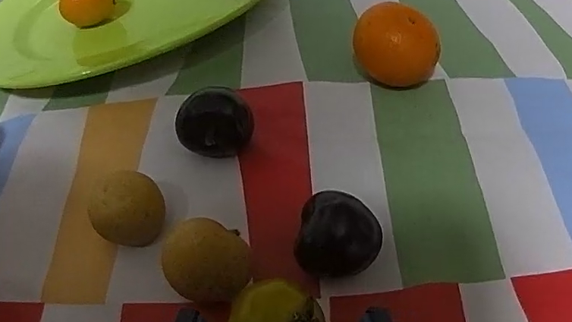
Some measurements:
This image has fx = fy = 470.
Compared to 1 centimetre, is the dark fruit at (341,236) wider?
yes
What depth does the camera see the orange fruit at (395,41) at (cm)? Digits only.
18.9
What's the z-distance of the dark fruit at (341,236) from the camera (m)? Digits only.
0.134
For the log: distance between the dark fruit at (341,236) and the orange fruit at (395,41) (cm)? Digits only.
10.1
